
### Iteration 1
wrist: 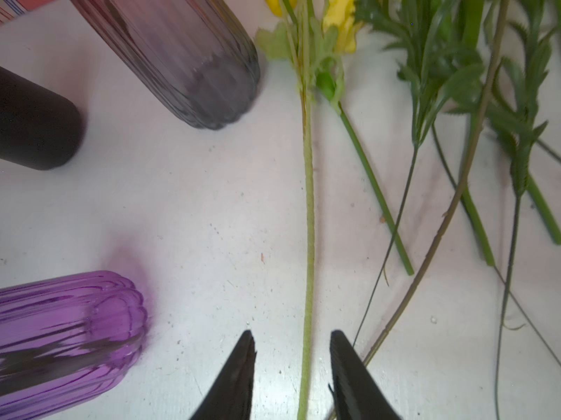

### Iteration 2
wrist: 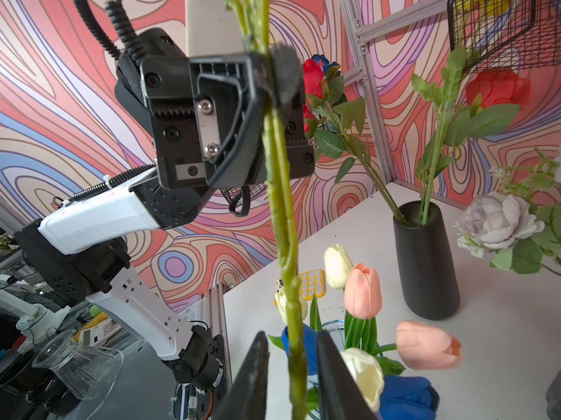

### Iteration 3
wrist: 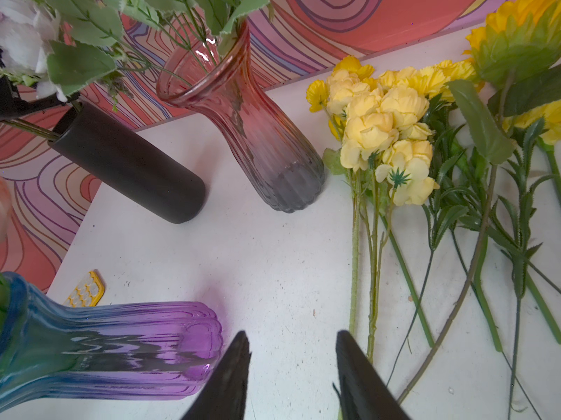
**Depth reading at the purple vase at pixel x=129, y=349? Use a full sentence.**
The depth at the purple vase at pixel x=129, y=349 is 23.8 cm.

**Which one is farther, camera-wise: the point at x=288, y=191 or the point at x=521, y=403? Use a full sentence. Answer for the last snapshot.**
For the point at x=288, y=191 versus the point at x=521, y=403, the deeper object is the point at x=288, y=191.

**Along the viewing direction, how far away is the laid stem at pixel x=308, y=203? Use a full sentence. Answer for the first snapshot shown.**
Seen from the camera, the laid stem at pixel x=308, y=203 lies at a depth of 20.0 cm.

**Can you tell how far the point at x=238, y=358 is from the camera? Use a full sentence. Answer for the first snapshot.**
Measured from the camera, the point at x=238, y=358 is 7.7 cm away.

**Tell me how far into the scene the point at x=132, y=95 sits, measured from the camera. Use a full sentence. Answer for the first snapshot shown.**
In camera coordinates, the point at x=132, y=95 has a depth of 31.8 cm.

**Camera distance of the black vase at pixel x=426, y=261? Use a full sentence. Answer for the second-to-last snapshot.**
The z-distance from the camera to the black vase at pixel x=426, y=261 is 39.6 cm.

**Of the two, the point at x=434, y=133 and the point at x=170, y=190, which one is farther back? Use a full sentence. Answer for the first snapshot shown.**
In terms of distance to the camera, between the point at x=434, y=133 and the point at x=170, y=190 the larger belongs to the point at x=170, y=190.

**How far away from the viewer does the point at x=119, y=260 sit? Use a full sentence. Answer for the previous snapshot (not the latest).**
The depth at the point at x=119, y=260 is 41.1 cm.

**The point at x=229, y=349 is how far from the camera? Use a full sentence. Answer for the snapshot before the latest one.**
Relative to the camera, the point at x=229, y=349 sits at a depth of 61.9 cm.

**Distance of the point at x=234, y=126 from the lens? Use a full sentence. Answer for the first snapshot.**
Measured from the camera, the point at x=234, y=126 is 25.7 cm away.

